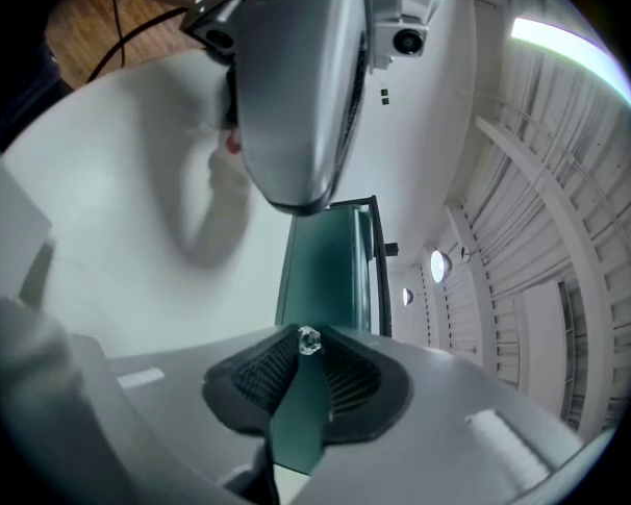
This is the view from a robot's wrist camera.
Between the spot at pixel (266, 286) and the spot at pixel (199, 212), the one lying at greater depth is the spot at pixel (266, 286).
The depth of the spot at pixel (210, 301) is 11.4 cm.
Measured in 3D, the distance from the spot at pixel (286, 268) to the spot at pixel (199, 212) is 12.3 cm.
The spot at pixel (199, 291) sits 10.5 cm from the camera.
The distance of the spot at pixel (266, 286) from the spot at pixel (174, 289) is about 11.4 cm.
In this image, the depth of the spot at pixel (186, 330) is roughly 8.6 cm.
